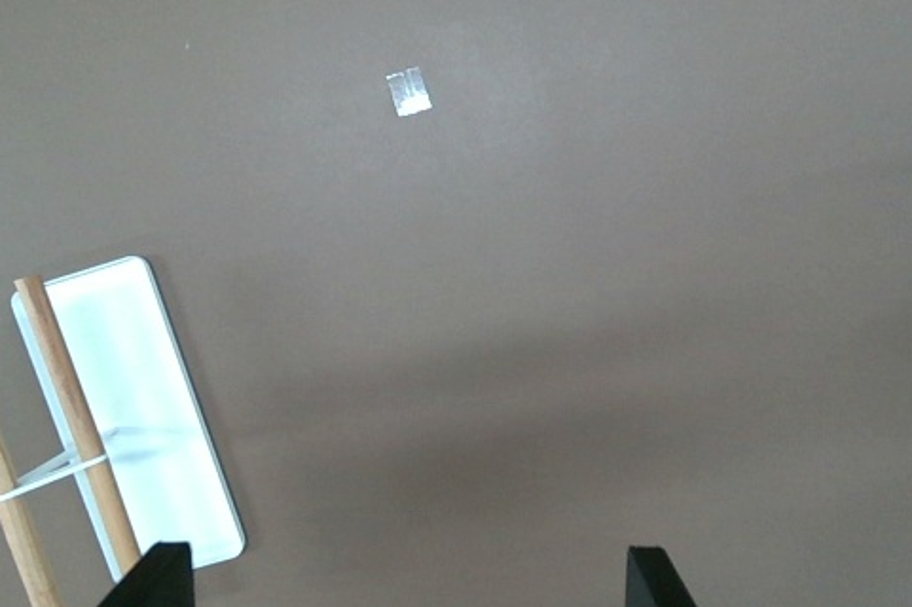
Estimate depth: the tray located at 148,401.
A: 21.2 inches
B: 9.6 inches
A: 21.2 inches
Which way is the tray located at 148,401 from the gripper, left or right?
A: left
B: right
A: left
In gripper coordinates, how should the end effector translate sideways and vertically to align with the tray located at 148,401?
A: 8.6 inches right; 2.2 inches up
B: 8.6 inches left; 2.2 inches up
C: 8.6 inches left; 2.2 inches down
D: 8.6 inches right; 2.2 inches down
C: 8.6 inches left; 2.2 inches down
